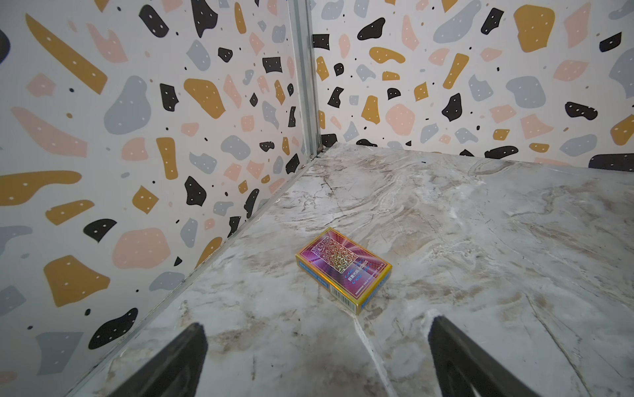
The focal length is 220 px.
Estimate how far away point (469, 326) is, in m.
0.19
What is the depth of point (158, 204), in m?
0.28
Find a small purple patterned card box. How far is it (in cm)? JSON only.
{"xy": [351, 272], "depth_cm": 22.8}
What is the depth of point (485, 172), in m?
0.38
